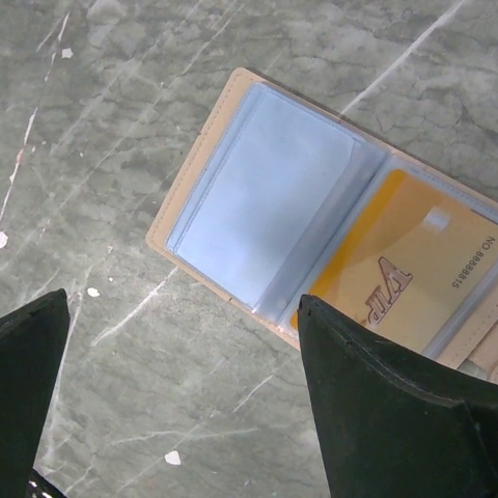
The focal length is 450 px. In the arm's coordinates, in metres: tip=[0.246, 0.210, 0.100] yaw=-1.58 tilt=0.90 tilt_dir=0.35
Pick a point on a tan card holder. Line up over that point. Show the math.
Tan card holder: pixel (488, 342)
Where the gripper would land: (254, 277)
Error right in the picture ~ 0.102 m
Error up in the picture ~ -0.025 m
Picture right, in the arm's axes = (cos(yaw), sin(yaw)) = (cos(-1.58), sin(-1.58)) = (-0.009, -1.000)
Picture up, in the arm's axes = (-sin(yaw), cos(yaw)) = (1.000, -0.009)
Move = error right * picture right + error up * picture up = 0.102 * (-0.009, -1.000) + (-0.025) * (1.000, -0.009) = (-0.026, -0.102) m
Goal = tip + move = (0.246, 0.210) + (-0.026, -0.102) = (0.220, 0.108) m
Length of the move = sqrt((-0.026)**2 + (-0.102)**2) = 0.105 m
Lined up to begin with (within 0.02 m)? 0.105 >= 0.02, so no
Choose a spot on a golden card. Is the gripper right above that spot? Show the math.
Golden card: pixel (420, 249)
Where the gripper would land: (254, 277)
Error right in the picture ~ 0.075 m
Error up in the picture ~ 0.016 m
Picture right, in the arm's axes = (cos(yaw), sin(yaw)) = (cos(-1.58), sin(-1.58)) = (-0.009, -1.000)
Picture up, in the arm's axes = (-sin(yaw), cos(yaw)) = (1.000, -0.009)
Move = error right * picture right + error up * picture up = 0.075 * (-0.009, -1.000) + 0.016 * (1.000, -0.009) = (0.015, -0.075) m
Goal = tip + move = (0.246, 0.210) + (0.015, -0.075) = (0.261, 0.135) m
Length of the move = sqrt(0.015**2 + (-0.075)**2) = 0.076 m
Lined up (within 0.02 m)? 0.076 >= 0.02, so no
